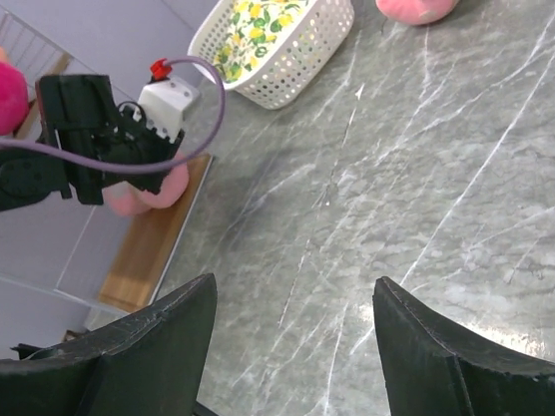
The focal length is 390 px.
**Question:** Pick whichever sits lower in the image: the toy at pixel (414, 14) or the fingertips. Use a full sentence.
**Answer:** In the image, the fingertips appear lower than the toy at pixel (414, 14).

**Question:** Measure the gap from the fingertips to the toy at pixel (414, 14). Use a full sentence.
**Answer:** The distance separating the toy at pixel (414, 14) from the fingertips is 16.7 inches.

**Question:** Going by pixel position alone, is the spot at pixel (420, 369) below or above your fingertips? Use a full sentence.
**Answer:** In the shot, the spot at pixel (420, 369) is below the fingertips.

